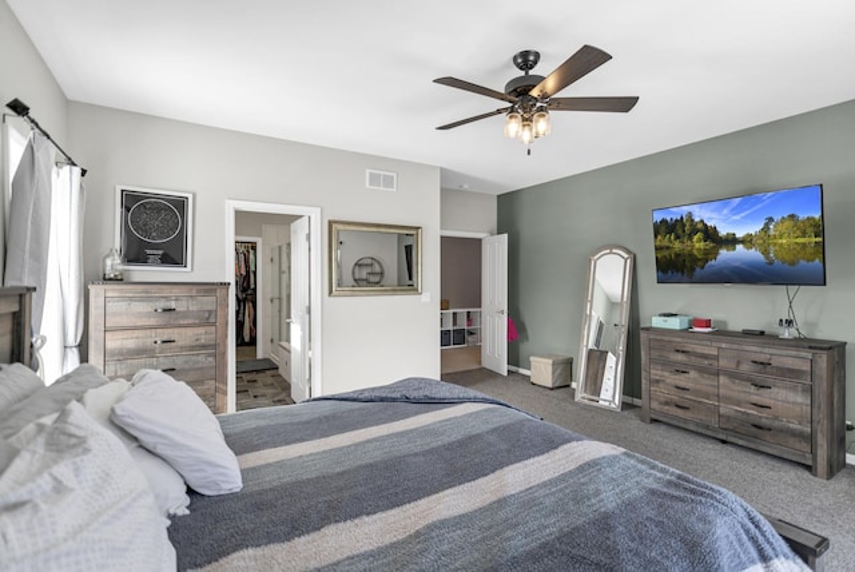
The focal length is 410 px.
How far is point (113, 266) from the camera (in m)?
3.124
